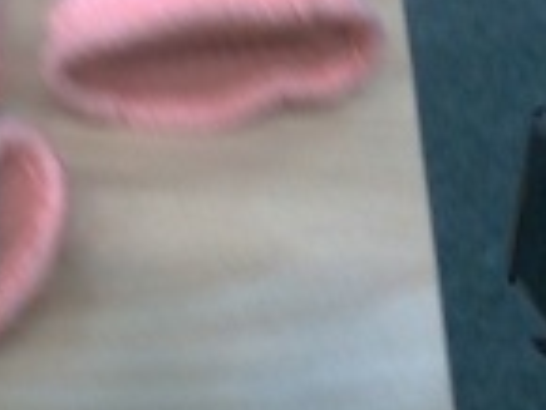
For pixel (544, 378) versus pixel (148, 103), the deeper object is pixel (544, 378).
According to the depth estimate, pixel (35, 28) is 26.5 cm from the camera.
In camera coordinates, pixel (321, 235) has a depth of 23.8 cm.
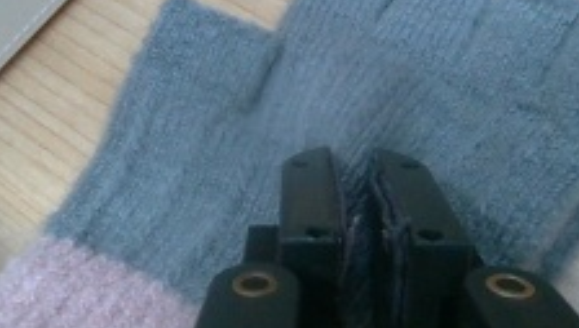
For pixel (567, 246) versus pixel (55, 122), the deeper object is pixel (55, 122).
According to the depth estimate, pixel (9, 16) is 15.6 cm from the camera.
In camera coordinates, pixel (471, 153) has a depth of 10.5 cm.
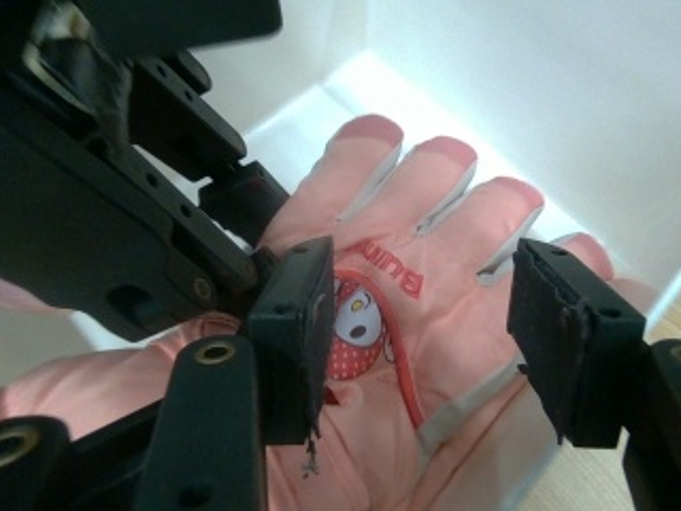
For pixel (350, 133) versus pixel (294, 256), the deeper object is pixel (350, 133).
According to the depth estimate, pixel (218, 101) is 25.5 cm from the camera.
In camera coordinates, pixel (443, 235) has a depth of 15.2 cm.
